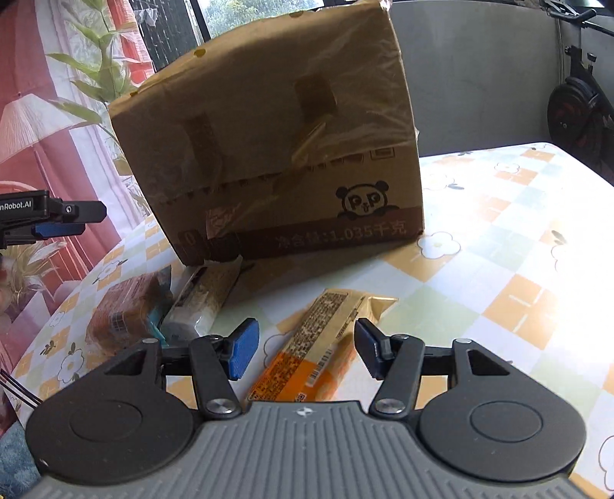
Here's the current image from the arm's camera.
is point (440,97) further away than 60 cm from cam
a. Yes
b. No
a
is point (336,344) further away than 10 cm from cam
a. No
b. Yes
b
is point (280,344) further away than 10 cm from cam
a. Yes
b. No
a
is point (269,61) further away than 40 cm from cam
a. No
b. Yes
a
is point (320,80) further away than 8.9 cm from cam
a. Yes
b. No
a
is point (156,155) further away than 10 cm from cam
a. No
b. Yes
b
